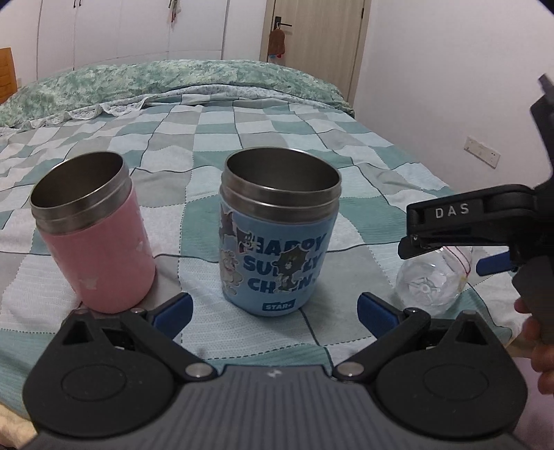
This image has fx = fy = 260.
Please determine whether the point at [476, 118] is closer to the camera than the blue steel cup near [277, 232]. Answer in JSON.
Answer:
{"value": false}
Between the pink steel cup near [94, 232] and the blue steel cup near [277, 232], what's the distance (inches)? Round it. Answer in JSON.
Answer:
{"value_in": 4}
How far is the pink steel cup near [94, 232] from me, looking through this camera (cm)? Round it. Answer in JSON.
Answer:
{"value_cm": 13}
